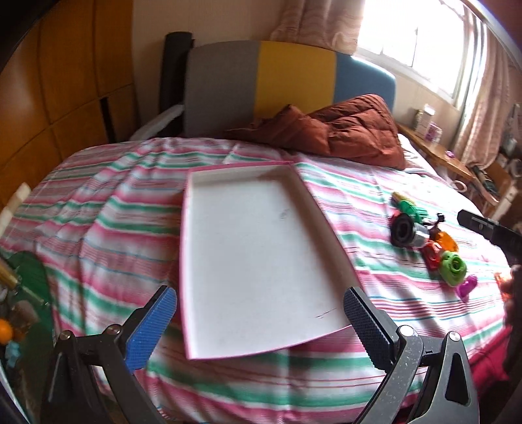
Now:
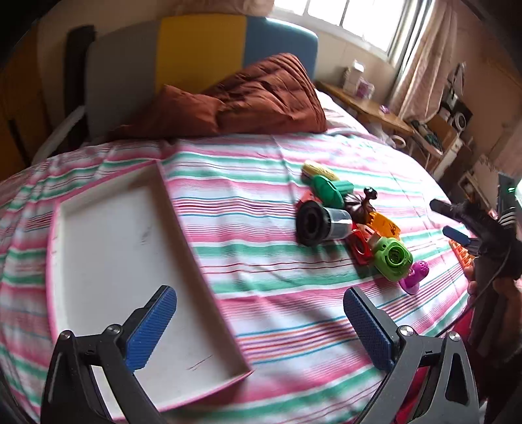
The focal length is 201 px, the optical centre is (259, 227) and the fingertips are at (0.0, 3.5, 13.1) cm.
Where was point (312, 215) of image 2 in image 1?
[405, 224]
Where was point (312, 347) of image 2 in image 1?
[399, 317]
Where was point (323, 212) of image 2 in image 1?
[412, 223]
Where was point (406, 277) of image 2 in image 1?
[460, 285]
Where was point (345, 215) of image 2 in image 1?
[424, 230]
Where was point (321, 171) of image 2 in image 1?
[406, 197]
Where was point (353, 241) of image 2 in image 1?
[427, 250]
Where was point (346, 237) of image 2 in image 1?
[422, 247]
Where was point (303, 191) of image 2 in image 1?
[393, 211]
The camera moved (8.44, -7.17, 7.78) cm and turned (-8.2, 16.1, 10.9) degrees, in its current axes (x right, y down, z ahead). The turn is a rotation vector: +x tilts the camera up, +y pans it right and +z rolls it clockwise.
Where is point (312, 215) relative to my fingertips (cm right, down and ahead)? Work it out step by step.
Match in image 1: (405, 224)
Lens distortion: too large to triangulate
Estimated depth ≈ 24.6 cm
Right of the camera ≈ 6.7 cm
Down from the camera ≈ -1.6 cm
Offset = (right, down, depth) - fingertips = (6.7, -1.6, 24.6) - (0.0, 3.5, 13.1) = (6.7, -5.1, 11.5) cm
Is that point where the fingertips would close? no
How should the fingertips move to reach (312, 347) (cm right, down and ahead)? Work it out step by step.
Match in image 1: (399, 317)
Lens distortion: large, but it mostly cancels out here
Corrected for the turn = (399, 317) rotated by (8.2, -16.1, -10.9) degrees = (333, 257)
Parallax in y = 257 - 347 = -90 px
Pixels from centre = 257 - 227 = 30 px
Depth = (focal length · move down - pixels from centre · move ahead) / parallax = (201 · (-7.17) - 30 · 7.78) / (-90) = (-1441.17 - 233.4) / (-90) = -1674.57 / (-90) = 18.6 cm
Right of the camera ≈ 5.8 cm
Down from the camera ≈ 13.1 cm
Offset = (right, down, depth) - fingertips = (5.8, 13.1, 18.6) - (0.0, 3.5, 13.1) = (5.8, 9.6, 5.5) cm
Is that point where the fingertips would close? no
